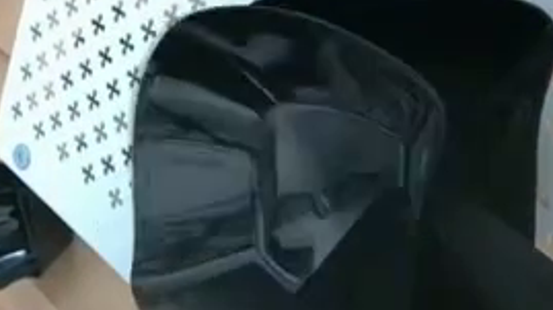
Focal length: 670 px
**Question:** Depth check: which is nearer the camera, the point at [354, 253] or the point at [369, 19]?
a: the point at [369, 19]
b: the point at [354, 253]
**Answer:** b

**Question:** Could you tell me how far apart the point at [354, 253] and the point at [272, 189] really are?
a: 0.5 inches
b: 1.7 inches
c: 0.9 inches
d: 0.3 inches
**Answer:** b

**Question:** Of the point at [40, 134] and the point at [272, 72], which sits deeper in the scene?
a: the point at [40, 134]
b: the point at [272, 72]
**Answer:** a

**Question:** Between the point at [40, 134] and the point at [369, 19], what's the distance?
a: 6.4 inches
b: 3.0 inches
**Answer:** a

